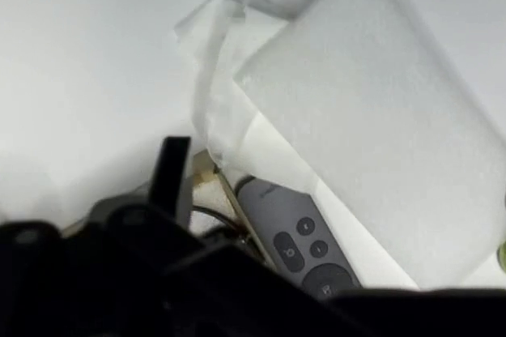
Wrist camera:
Compute the norm of the vector from the white foam sheet near (349, 83) to the grey remote near (281, 211). Give it in millimetres.
Answer: 98
For a two-finger grasp, how wide is the white foam sheet near (349, 83)? Give it in millimetres.
Answer: 116
